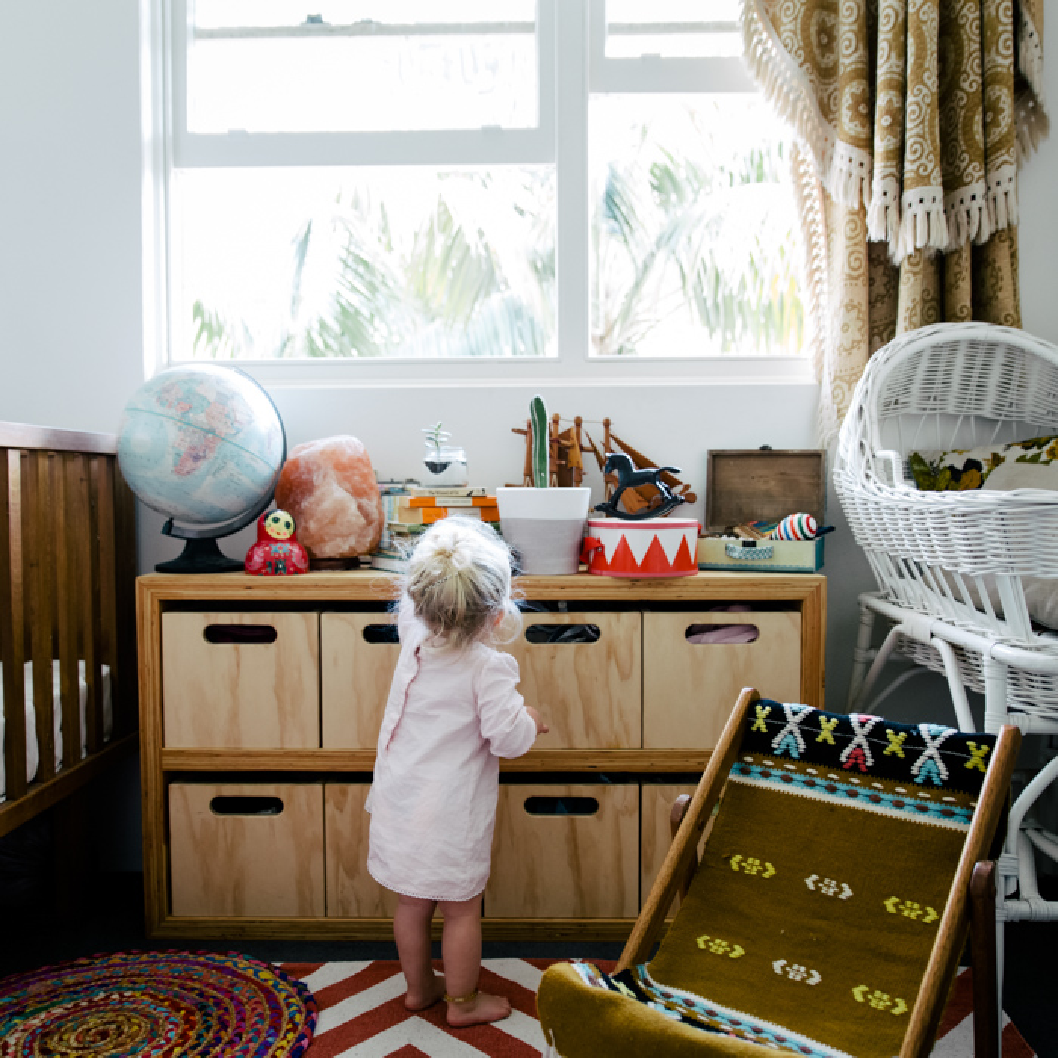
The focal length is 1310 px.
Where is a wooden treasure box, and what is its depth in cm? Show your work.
Location: (762, 502)
Edge pixels: (720, 569), (803, 449)
Span in pixels = √((803 - 720)² + (569 - 449)²) = 146 px
True span ≈ 28.1 cm
Distance from the camera = focal length × true span / span in pixels = 1310 × 28.1 / 146 = 252.1 cm
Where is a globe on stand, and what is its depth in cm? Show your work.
Location: (201, 457)
Edge pixels: (197, 365), (207, 572)
Span in pixels = √((207 - 197)² + (572 - 365)²) = 207 px
True span ≈ 35.9 cm
Distance from the camera = focal length × true span / span in pixels = 1310 × 35.9 / 207 = 227.2 cm
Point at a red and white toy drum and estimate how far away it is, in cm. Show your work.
Location: (641, 547)
Edge pixels: (584, 547), (697, 547)
Span in pixels = 697 - 584 = 113 px
True span ≈ 19.3 cm
Distance from the camera = focal length × true span / span in pixels = 1310 × 19.3 / 113 = 223.7 cm
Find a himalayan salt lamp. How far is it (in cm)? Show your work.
Location: (331, 498)
Edge pixels: (315, 442), (352, 564)
Span in pixels = √((352 - 315)² + (564 - 442)²) = 127 px
True span ≈ 23.0 cm
Distance from the camera = focal length × true span / span in pixels = 1310 × 23.0 / 127 = 237.2 cm
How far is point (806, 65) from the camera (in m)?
2.487
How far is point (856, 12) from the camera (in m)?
2.421
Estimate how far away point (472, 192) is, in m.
2.682
